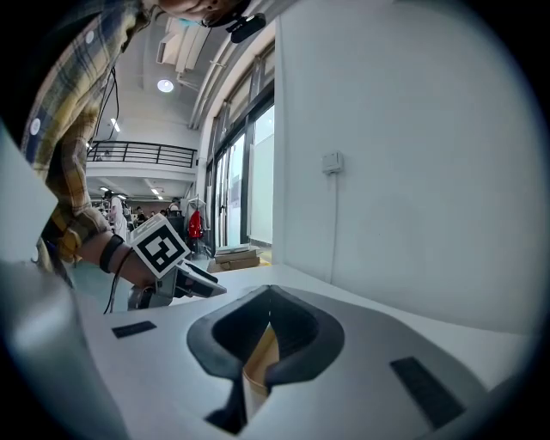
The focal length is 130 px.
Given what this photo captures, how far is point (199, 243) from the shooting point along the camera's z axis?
105.08 inches

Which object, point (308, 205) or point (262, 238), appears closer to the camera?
point (308, 205)

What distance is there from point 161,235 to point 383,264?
58.1 cm

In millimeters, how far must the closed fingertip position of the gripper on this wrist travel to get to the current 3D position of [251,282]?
437

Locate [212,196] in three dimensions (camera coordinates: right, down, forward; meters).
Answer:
(-1.393, -0.564, 2.815)

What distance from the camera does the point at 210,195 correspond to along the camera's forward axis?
295.4 cm

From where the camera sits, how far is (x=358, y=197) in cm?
42.8

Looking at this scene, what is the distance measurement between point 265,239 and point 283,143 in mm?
1006

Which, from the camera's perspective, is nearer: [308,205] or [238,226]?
[308,205]

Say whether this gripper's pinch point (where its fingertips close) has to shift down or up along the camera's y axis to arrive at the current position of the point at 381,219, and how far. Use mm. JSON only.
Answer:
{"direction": "up", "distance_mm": 57}

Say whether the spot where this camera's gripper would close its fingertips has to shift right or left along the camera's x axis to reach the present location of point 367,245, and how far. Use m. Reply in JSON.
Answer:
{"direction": "right", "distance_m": 0.343}

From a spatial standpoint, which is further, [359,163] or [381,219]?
[359,163]

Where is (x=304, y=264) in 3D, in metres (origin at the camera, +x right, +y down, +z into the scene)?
(0.156, 0.215, 0.612)

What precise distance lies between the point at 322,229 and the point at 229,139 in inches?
97.97

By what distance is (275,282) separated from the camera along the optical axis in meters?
0.49

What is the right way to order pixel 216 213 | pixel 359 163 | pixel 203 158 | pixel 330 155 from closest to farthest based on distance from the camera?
pixel 359 163 < pixel 330 155 < pixel 216 213 < pixel 203 158

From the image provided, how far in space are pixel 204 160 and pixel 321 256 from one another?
4.21m

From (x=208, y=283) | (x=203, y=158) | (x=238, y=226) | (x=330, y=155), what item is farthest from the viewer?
(x=203, y=158)

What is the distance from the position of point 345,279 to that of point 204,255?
2.98m

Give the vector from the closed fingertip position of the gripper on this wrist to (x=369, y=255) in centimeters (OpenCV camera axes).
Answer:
(34.9, 7.0, 28.2)

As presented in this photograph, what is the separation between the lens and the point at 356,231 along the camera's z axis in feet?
1.43

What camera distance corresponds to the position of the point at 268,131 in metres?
1.40

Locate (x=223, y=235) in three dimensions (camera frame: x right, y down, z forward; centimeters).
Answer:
(-89.9, 25.7, 224.1)

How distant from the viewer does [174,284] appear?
0.522ft

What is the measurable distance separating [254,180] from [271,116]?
0.84 m

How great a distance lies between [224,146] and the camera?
234.8 cm

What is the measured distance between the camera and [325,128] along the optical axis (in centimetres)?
51.2
